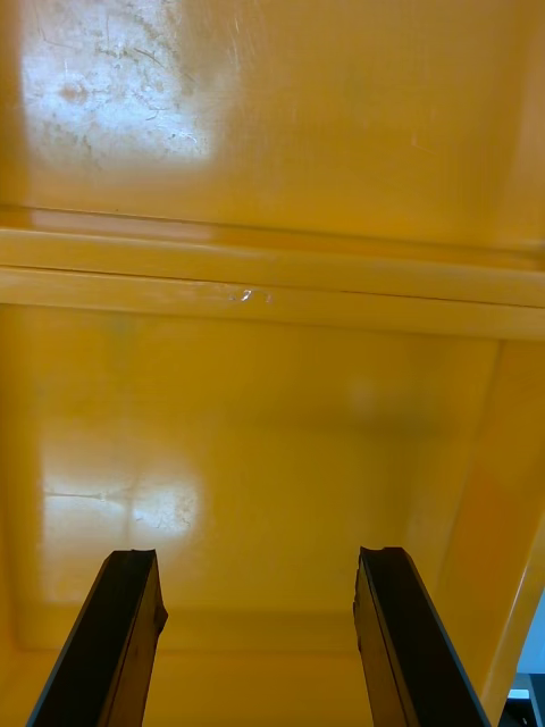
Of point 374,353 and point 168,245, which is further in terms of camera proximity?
point 374,353

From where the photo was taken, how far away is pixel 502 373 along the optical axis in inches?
10.45

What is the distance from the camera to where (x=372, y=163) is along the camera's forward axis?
0.231 m

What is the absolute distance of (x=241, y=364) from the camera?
10.26 inches

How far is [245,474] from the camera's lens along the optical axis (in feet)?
0.930

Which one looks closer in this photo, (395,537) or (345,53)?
(345,53)

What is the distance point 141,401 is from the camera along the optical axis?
0.264 metres

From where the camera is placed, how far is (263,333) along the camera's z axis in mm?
255

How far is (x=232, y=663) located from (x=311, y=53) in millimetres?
393

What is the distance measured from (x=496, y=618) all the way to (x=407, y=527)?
0.229ft

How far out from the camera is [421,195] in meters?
0.237

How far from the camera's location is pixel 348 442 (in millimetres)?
280

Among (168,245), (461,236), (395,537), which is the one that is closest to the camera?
(168,245)

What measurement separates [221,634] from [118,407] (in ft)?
0.631

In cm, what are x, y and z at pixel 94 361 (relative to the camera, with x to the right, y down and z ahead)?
(-9.6, 0.5, 25.5)

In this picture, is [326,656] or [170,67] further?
[326,656]

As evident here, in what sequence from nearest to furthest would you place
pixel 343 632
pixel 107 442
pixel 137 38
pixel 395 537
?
pixel 137 38 < pixel 107 442 < pixel 395 537 < pixel 343 632

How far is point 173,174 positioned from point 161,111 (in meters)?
0.029

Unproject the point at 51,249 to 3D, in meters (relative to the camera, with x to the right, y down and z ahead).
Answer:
(-0.083, -0.041, 0.176)

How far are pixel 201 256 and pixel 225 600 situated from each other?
0.829ft

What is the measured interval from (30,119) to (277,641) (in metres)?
0.370

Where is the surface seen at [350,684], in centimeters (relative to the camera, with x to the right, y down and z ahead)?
(6.4, 24.1, 32.0)

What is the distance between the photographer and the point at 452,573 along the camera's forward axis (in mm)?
306
